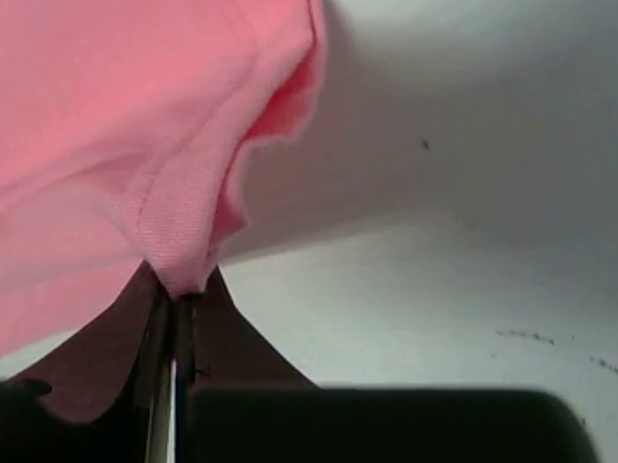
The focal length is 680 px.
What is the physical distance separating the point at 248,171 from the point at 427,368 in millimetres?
87

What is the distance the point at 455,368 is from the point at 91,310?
0.140 m

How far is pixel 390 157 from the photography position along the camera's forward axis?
18.2cm

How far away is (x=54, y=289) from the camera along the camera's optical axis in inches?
10.52

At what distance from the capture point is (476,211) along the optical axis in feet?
0.605

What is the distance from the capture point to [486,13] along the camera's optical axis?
0.152m

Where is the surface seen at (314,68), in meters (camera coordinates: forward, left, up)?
(0.172, -0.001, 0.041)

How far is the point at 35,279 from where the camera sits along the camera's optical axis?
0.266m

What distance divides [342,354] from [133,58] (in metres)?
0.119

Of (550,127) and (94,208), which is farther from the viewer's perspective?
(94,208)

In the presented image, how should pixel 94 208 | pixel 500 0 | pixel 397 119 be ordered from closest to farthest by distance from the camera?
pixel 500 0
pixel 397 119
pixel 94 208

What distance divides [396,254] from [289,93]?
5.7cm

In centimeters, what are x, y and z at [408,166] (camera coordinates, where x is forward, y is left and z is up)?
(18.2, -2.5, 1.7)

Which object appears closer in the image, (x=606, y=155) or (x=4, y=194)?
(x=606, y=155)

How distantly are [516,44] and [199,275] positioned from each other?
3.45 inches

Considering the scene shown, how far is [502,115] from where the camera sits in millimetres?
166

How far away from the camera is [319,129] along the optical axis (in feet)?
0.600

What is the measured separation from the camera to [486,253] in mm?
192

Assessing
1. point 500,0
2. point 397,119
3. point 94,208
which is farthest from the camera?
point 94,208

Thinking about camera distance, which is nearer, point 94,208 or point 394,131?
point 394,131

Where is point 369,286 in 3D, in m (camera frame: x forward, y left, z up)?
(0.213, -0.018, -0.016)

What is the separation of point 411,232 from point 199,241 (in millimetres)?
77

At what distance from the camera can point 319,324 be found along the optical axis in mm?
231
